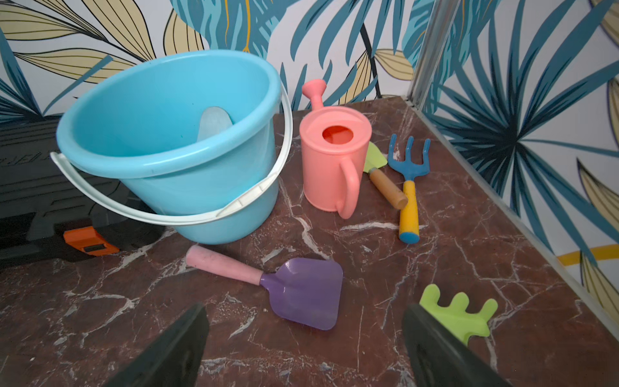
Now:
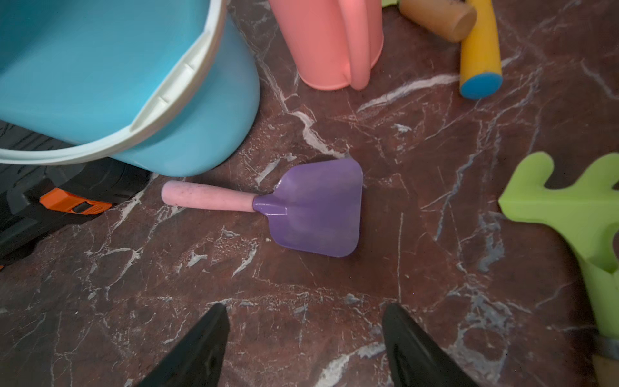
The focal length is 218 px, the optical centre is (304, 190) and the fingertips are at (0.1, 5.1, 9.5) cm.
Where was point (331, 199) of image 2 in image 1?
[319, 287]
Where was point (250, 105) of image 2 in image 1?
[270, 206]
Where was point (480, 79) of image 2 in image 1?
[409, 234]
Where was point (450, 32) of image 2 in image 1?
[395, 204]
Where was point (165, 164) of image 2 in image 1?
[194, 231]
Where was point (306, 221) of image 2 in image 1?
[299, 300]
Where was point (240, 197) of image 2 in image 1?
[252, 271]
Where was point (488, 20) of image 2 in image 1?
[413, 202]
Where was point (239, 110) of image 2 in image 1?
[264, 208]
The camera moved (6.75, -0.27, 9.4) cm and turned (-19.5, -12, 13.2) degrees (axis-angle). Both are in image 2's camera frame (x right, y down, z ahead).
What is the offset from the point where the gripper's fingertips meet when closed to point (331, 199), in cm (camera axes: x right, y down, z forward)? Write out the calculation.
Same point in image 1: (319, 287)
Lens distortion: small
Corrected for the turn = (319, 287) rotated by (19.5, 12, -13.2) degrees = (376, 199)
Parallax in x = 376 - 331 = 45 px
Pixels from centre = 376 - 304 = 72 px
Depth = (focal length · move right - pixels from centre · move ahead) / parallax = (218 · 6.75 - 72 · 9.4) / 45 = (1471.5 - 676.8) / 45 = 794.7 / 45 = 17.7 cm
Right of the camera = (x - centre x) · depth / focal length = (331 - 304) · 17.7 / 218 = 2.2 cm
Down from the camera = (y - centre y) · depth / focal length = (199 - 190) · 17.7 / 218 = 0.7 cm
From the fingertips = (right, down, depth) - fingertips = (2.2, 0.7, 17.7) - (0.1, 5.1, 9.5) = (2.1, -4.4, 8.2) cm
Between the fingers? no
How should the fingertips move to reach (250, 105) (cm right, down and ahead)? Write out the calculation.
Same point in image 1: (270, 206)
Lens distortion: small
Corrected for the turn = (270, 206) rotated by (19.5, 12, -13.2) degrees = (312, 133)
Parallax in x = 312 - 250 = 62 px
Pixels from centre = 312 - 304 = 8 px
Depth = (focal length · move right - pixels from centre · move ahead) / parallax = (218 · 6.75 - 8 · 9.4) / 62 = (1471.5 - 75.2) / 62 = 1396.3 / 62 = 22.5 cm
Right of the camera ≈ -5.5 cm
Down from the camera ≈ -8.1 cm
From the fingertips = (right, down, depth) - fingertips = (-5.5, -8.1, 22.5) - (0.1, 5.1, 9.5) = (-5.6, -13.2, 13.0) cm
Between the fingers? no
